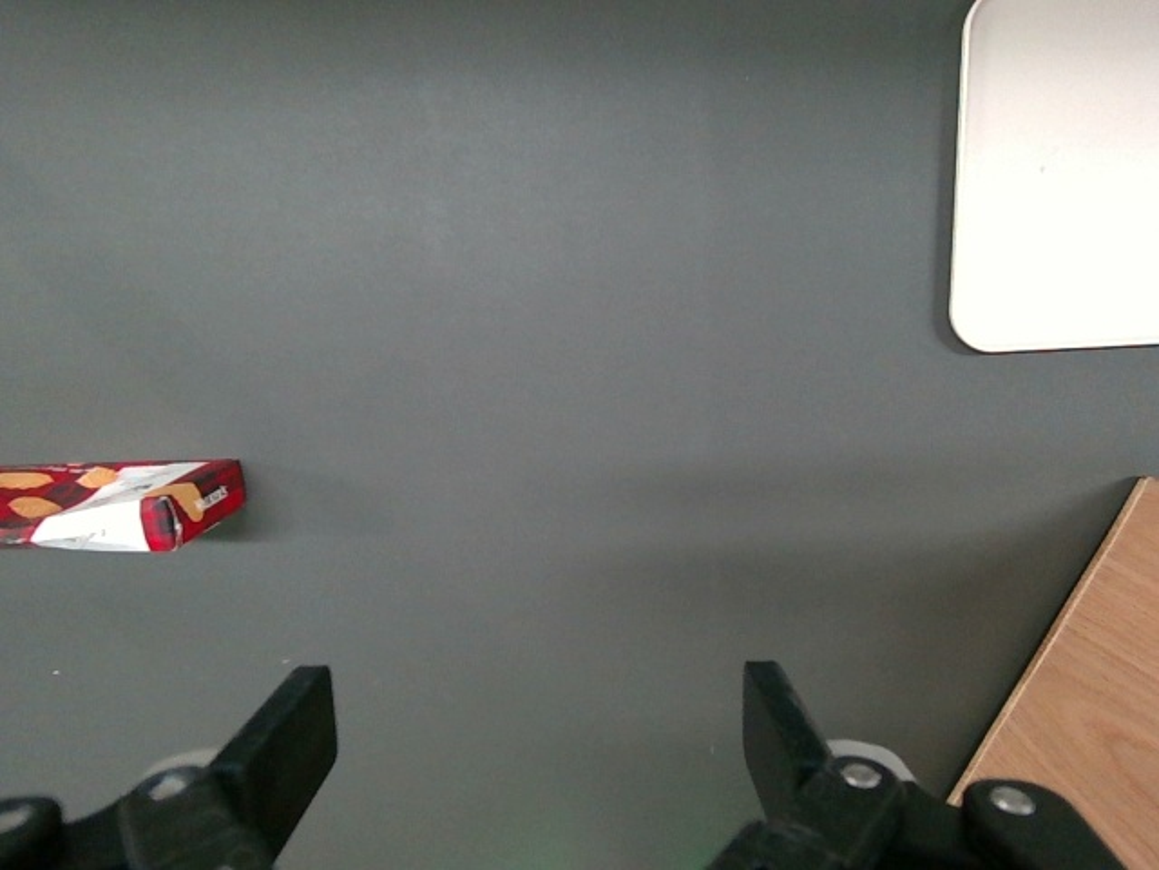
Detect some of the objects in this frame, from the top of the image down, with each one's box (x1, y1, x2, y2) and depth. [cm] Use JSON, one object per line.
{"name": "white tray", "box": [951, 0, 1159, 352], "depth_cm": 52.9}
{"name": "red snack box", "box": [0, 460, 246, 551], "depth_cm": 49.6}
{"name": "brown wooden board", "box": [951, 478, 1159, 868], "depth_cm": 52.8}

